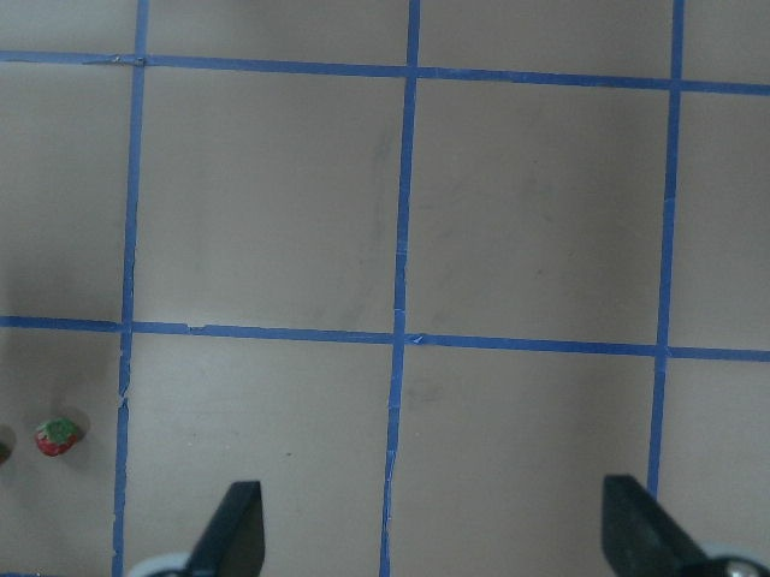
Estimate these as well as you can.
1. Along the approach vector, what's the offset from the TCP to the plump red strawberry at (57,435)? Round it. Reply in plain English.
Only counting the approach direction, the plump red strawberry at (57,435) is forward of the fingertip plane by 0.31 m.
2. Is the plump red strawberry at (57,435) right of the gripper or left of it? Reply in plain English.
To line up with the plump red strawberry at (57,435), the gripper must shift left.
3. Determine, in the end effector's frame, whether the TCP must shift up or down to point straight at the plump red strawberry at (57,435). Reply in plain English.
To aim directly at the plump red strawberry at (57,435), the end effector must shift, in its own frame, down.
